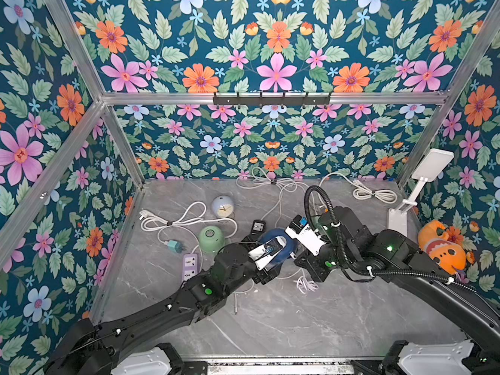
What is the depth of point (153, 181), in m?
1.243
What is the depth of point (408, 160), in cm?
117.1
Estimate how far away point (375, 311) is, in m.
0.870
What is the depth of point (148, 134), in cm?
108.1
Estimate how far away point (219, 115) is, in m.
1.024
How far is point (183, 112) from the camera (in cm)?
100.3
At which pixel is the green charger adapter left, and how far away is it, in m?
(175, 246), 0.976 m
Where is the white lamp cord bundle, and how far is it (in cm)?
(363, 192), 117.3 cm
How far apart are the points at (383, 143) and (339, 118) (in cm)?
24.3
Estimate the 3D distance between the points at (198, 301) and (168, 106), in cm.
72.4
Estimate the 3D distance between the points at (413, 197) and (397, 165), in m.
0.306
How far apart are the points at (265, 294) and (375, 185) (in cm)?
70.4
